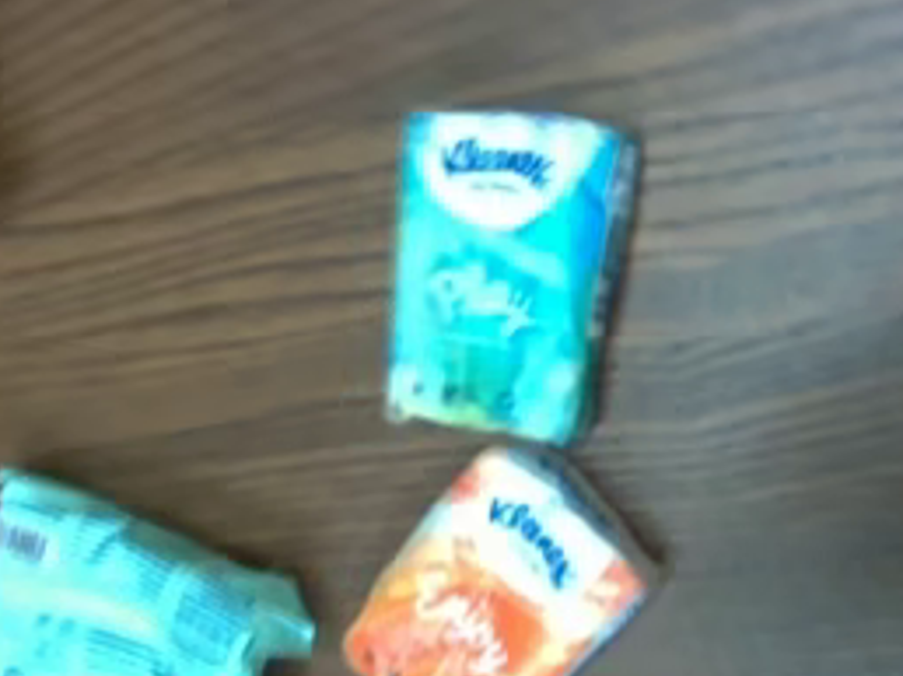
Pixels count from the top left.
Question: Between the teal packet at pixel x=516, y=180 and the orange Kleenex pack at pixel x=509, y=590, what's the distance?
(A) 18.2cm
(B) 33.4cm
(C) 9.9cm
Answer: C

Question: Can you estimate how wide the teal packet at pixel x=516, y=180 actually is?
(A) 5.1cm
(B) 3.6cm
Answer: A

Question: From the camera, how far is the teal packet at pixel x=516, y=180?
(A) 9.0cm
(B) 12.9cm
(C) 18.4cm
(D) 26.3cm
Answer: D

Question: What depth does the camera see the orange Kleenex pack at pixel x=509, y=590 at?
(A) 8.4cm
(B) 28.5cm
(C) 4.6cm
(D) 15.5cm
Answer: B

